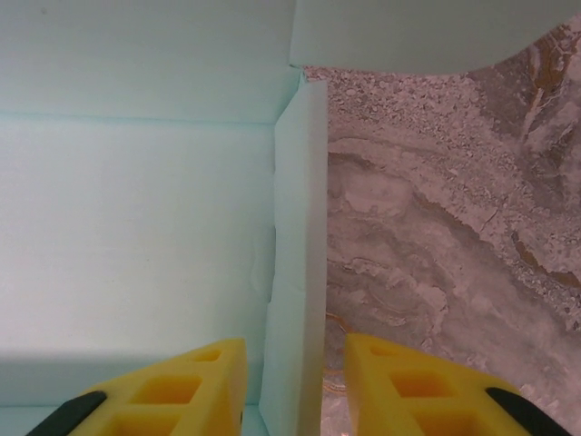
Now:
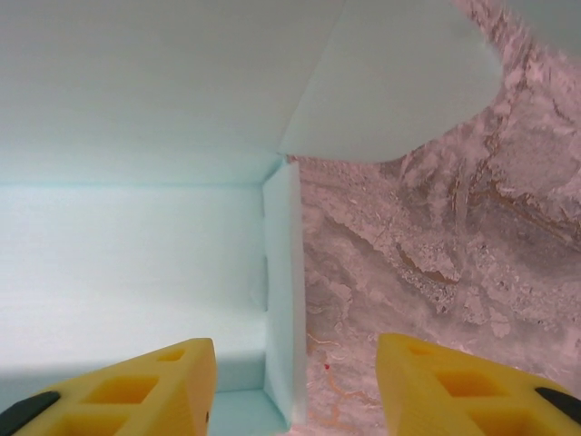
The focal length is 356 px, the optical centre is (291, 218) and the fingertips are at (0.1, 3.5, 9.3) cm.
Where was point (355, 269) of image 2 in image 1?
[453, 266]
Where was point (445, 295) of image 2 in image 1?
[578, 306]
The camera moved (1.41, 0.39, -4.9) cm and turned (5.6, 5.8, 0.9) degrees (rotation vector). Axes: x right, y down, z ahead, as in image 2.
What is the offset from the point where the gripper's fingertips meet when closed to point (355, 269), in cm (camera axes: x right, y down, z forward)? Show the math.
In image 1: (453, 266)
Lens distortion: small
Corrected for the turn = (453, 266) rotated by (-5.6, -5.8, -0.9) degrees = (415, 297)
Disparity in x = 415 − 355 = 60 px
Pixels from centre = 415 − 291 = 124 px
Depth = (focal length × move right − pixels from centre × move ahead) ÷ disparity = (356 × 1.41 − 124 × (-4.9)) ÷ 60 = (501.96 − (-607.6)) ÷ 60 = 1109.56 ÷ 60 = 18.5 cm
Right of the camera = (x − centre x) × depth ÷ focal length = (355 − 291) × 18.5 ÷ 356 = 3.3 cm
Down from the camera = (y − centre y) × depth ÷ focal length = (269 − 218) × 18.5 ÷ 356 = 2.7 cm
From the fingertips = (right, down, depth) − fingertips = (3.3, 2.7, 18.5) − (0.1, 3.5, 9.3) = (3.2, -0.8, 9.2) cm
Would closing now pinch that exact spot? no
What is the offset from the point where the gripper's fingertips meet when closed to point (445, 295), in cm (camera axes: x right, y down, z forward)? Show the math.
In image 1: (578, 306)
Lens distortion: small
Corrected for the turn = (578, 306) rotated by (-5.6, -5.8, -0.9) degrees = (531, 332)
Disparity in x = 531 − 445 = 86 px
Pixels from centre = 531 − 291 = 240 px
Depth = (focal length × move right − pixels from centre × move ahead) ÷ disparity = (356 × 1.41 − 240 × (-4.9)) ÷ 86 = (501.96 − (-1176)) ÷ 86 = 1677.96 ÷ 86 = 19.5 cm
Right of the camera = (x − centre x) × depth ÷ focal length = (445 − 291) × 19.5 ÷ 356 = 8.4 cm
Down from the camera = (y − centre y) × depth ÷ focal length = (295 − 218) × 19.5 ÷ 356 = 4.2 cm
From the fingertips = (right, down, depth) − fingertips = (8.4, 4.2, 19.5) − (0.1, 3.5, 9.3) = (8.3, 0.7, 10.2) cm
Would closing now pinch that exact spot? no
